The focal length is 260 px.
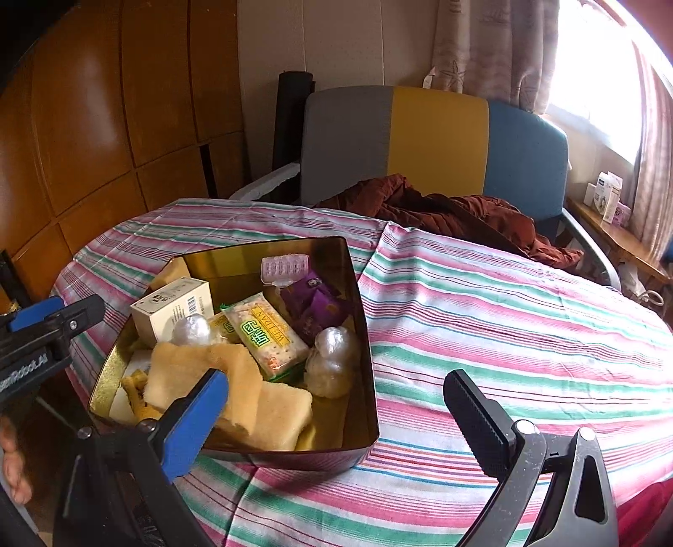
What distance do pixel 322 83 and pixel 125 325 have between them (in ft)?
4.387

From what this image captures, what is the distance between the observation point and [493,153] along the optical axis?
726mm

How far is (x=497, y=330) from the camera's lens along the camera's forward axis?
0.286 metres

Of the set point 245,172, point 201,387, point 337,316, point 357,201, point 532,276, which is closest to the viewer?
point 201,387

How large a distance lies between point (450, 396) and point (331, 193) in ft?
3.466

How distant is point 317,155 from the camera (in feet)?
3.226

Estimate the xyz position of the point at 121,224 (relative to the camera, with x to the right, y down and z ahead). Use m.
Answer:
(-0.746, -0.244, 0.650)

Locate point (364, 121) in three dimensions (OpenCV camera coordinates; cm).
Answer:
(11.5, -68.0, 85.3)

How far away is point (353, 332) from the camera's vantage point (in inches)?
9.60

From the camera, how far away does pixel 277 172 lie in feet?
3.067

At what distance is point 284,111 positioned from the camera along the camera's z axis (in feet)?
3.235

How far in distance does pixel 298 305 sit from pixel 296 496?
201mm

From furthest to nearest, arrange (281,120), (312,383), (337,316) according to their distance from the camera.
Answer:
(281,120), (337,316), (312,383)

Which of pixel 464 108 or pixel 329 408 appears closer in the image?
pixel 329 408

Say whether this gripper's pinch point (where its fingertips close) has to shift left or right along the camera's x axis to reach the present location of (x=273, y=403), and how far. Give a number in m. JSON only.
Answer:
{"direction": "left", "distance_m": 0.048}

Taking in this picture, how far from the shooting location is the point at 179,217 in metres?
0.620

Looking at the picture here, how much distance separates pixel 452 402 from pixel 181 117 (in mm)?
1340

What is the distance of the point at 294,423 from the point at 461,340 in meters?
0.214

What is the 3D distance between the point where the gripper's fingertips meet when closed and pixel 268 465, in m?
0.116

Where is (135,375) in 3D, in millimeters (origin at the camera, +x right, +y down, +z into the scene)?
(-177, 72, 170)

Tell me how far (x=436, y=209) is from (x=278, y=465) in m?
0.603

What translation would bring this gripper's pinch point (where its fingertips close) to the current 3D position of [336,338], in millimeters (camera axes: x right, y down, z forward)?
(0, 3, 100)

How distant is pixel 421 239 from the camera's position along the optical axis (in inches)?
17.67

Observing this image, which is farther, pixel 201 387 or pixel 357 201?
pixel 357 201

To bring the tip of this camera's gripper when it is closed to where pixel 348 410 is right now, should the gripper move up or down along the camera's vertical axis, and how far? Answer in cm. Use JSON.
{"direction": "down", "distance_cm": 7.0}

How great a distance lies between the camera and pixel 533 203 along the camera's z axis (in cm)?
74.2

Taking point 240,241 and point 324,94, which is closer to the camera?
point 240,241
